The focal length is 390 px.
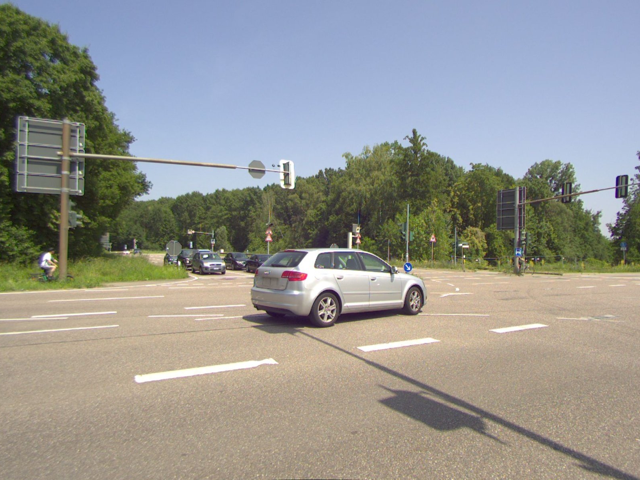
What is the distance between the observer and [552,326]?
735 centimetres

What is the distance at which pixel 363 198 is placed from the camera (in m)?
75.1

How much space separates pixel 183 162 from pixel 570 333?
54.2ft

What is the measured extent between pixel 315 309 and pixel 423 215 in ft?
155

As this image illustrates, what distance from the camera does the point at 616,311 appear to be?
30.8 feet

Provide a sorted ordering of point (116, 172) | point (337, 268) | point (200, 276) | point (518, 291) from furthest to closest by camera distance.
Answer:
point (116, 172), point (200, 276), point (518, 291), point (337, 268)

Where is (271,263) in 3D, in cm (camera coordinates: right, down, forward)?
(-83, 39, 671)

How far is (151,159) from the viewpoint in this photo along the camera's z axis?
57.8ft

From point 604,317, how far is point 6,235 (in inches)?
1122

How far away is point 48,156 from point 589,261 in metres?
60.9

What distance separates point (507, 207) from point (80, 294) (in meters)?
29.3

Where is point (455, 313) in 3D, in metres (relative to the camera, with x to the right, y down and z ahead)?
(2.97, 1.55, 8.66)

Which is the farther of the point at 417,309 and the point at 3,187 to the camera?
the point at 3,187

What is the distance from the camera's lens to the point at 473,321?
767cm

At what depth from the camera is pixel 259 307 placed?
21.5 ft

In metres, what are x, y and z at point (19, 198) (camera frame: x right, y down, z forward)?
(-18.97, -2.52, 24.78)

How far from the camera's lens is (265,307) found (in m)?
6.61

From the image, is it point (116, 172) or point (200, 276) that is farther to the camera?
point (116, 172)

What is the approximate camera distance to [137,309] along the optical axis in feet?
29.1

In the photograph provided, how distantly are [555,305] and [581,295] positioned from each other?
3.83 meters

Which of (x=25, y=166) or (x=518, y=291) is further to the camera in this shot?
(x=25, y=166)

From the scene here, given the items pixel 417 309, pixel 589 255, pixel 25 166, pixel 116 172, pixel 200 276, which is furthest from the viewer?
pixel 589 255

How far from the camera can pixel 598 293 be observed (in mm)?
14005
